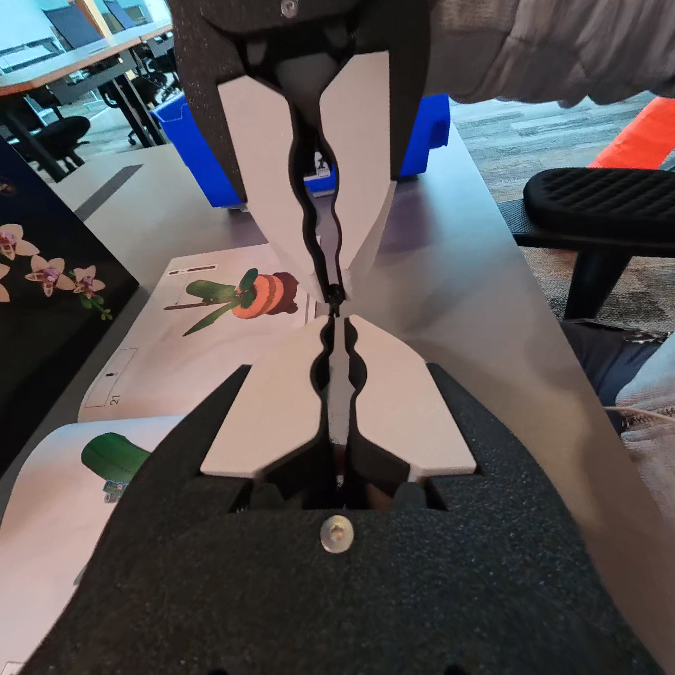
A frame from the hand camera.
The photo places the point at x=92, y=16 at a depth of 295.4 cm.
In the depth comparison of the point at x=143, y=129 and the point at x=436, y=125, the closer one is the point at x=436, y=125.
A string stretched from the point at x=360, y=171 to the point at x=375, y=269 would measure 15.0 cm.
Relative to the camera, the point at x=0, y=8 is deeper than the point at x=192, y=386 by 305.9 cm.
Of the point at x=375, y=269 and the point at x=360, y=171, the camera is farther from the point at x=375, y=269.
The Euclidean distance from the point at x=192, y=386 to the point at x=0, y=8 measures 619.8 cm.
